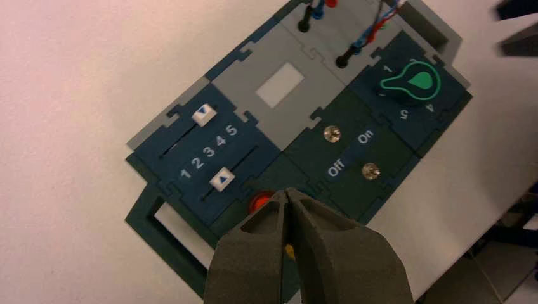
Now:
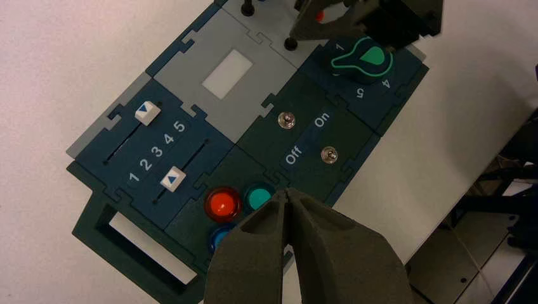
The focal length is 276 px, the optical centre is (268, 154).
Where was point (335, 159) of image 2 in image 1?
[376, 175]
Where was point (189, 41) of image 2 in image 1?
[247, 51]
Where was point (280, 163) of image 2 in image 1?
[323, 174]
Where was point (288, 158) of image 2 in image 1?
[331, 170]
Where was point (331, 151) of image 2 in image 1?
[372, 167]
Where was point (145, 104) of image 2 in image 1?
[204, 106]
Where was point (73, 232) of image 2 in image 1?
[126, 220]
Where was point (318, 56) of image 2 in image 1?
[366, 76]
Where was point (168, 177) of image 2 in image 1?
[219, 177]
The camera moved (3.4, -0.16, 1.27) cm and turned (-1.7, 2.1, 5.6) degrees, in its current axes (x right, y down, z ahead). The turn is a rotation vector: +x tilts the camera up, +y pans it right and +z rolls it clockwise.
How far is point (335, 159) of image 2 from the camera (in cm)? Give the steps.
Same point in image 1: (376, 175)
Lens distortion: small
Without the rotation = (376, 175) rotated by (1.7, -2.1, -5.6) degrees = (365, 157)
Shift in x = 365 − 335 = 30 px
Pixels from centre = 365 − 268 = 97 px
Depth = (focal length × move right − pixels from centre × move ahead) / shift = (276 × 3.4 − 97 × 1.27) / 30 = (938.4 − 123.19) / 30 = 815.21 / 30 = 27.2 cm
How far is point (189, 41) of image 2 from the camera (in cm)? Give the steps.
Same point in image 1: (247, 51)
Lens distortion: small
Without the rotation = (247, 51) rotated by (1.7, -2.1, -5.6) degrees = (226, 44)
Shift in x = 226 − 189 = 37 px
Pixels from centre = 226 − 268 = -42 px
Depth = (focal length × move right − pixels from centre × move ahead) / shift = (276 × 3.4 − (-42) × 1.27) / 37 = (938.4 − (-53.34)) / 37 = 991.74 / 37 = 26.8 cm
